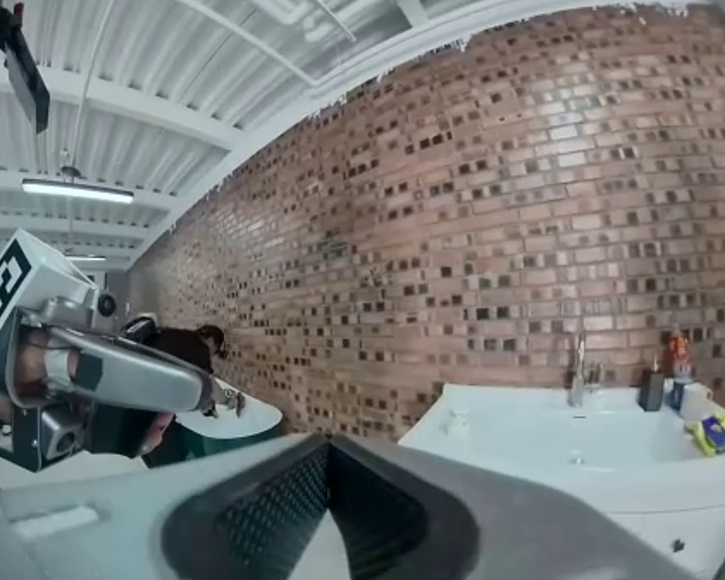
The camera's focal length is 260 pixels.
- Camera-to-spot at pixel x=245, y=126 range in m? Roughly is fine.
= 2.1
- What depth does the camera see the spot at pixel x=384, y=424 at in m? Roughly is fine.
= 1.2
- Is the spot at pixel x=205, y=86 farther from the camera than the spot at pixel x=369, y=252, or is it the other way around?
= spot at pixel x=205, y=86
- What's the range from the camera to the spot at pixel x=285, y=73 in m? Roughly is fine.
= 1.6
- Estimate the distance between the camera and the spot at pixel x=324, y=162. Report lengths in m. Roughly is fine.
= 1.5
